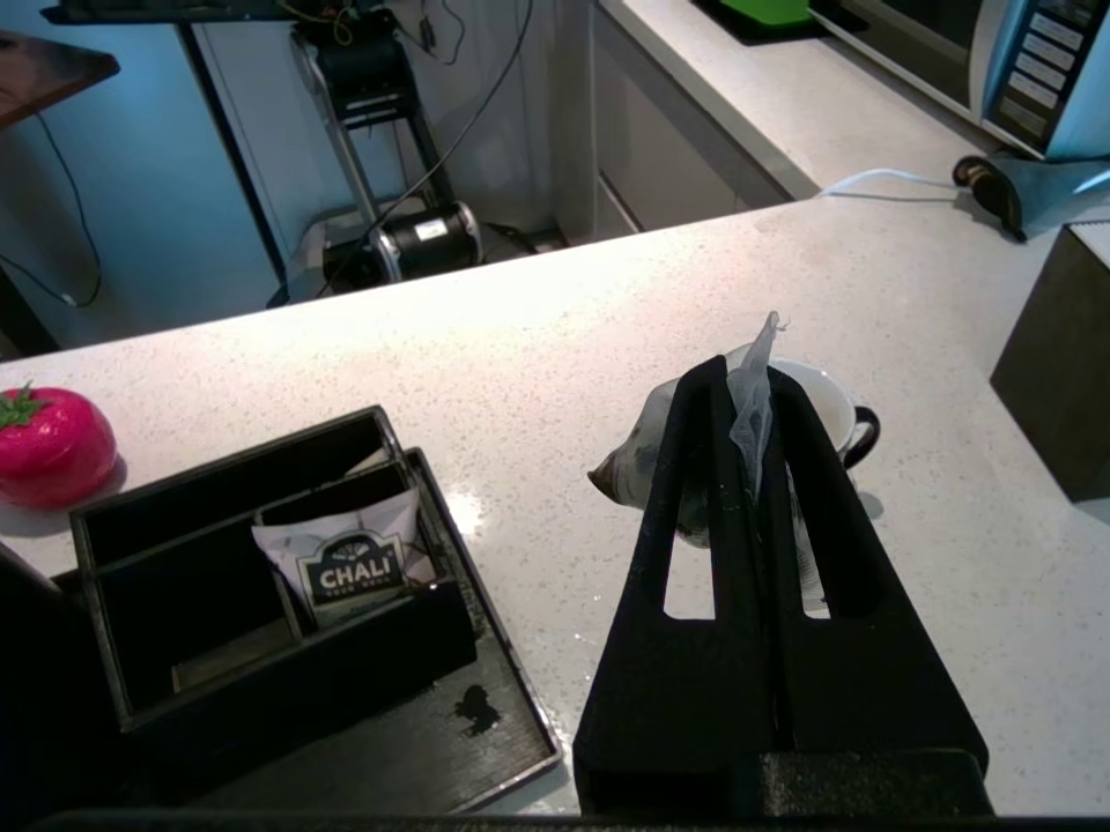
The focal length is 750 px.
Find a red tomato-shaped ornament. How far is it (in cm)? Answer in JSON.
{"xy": [38, 431], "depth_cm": 45.6}
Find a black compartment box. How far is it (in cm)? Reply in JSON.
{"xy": [182, 585], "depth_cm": 39.7}
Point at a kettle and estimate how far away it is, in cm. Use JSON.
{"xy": [28, 760], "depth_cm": 32.8}
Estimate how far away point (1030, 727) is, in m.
0.423
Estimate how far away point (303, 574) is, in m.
0.389
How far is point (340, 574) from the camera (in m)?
0.396
